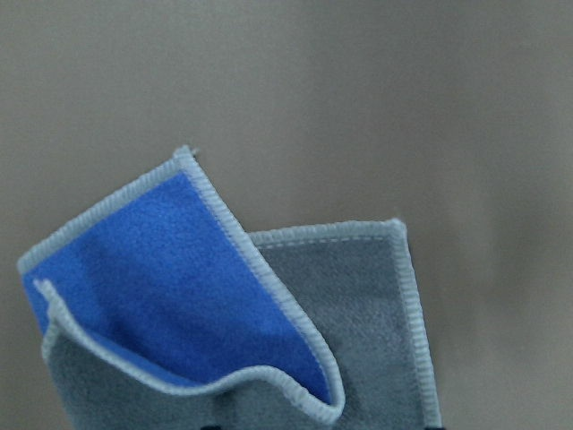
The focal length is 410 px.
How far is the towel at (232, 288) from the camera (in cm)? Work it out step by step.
Physical size ≈ 15.1 cm
Edge pixels: (25, 288), (416, 288)
Size in pixels = 416 - 25 = 391 px
Distance = focal length · physical size / size in pixels = 410 · 15.1 / 391 = 15.8 cm
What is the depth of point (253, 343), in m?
0.16
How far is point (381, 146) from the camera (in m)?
0.16
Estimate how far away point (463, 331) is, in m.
0.16
